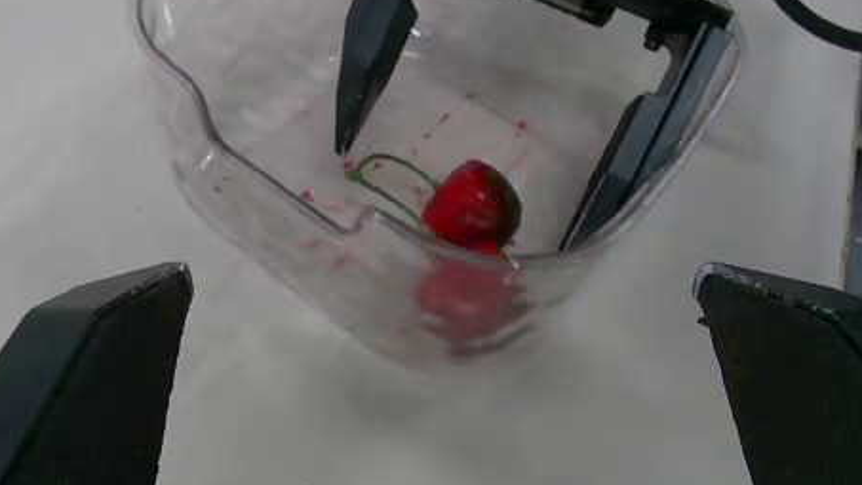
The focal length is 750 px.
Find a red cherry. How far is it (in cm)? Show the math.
Pixel: (474, 208)
Edge pixels: (443, 182), (509, 240)
Apparent span = √((509 − 443)² + (240 − 182)²) = 88 px
Real span ≈ 2.7 cm
Depth = focal length × real span ÷ apparent span = 750 × 2.7 ÷ 88 = 23.0 cm
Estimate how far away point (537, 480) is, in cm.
20.8
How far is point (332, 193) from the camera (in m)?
0.26
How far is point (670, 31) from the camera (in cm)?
21.6
